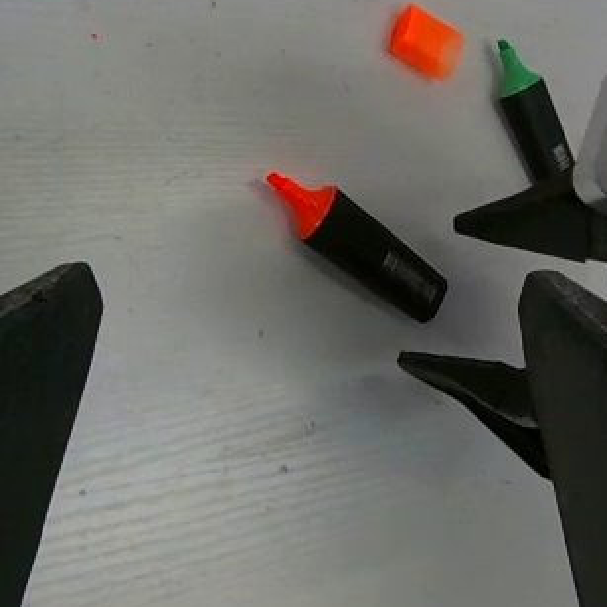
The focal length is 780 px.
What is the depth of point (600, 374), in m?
0.106
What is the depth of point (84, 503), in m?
0.275
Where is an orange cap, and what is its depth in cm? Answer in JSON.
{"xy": [424, 42], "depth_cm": 36.4}
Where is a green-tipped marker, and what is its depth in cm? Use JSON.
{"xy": [526, 101], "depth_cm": 38.9}
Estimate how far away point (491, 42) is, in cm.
40.2
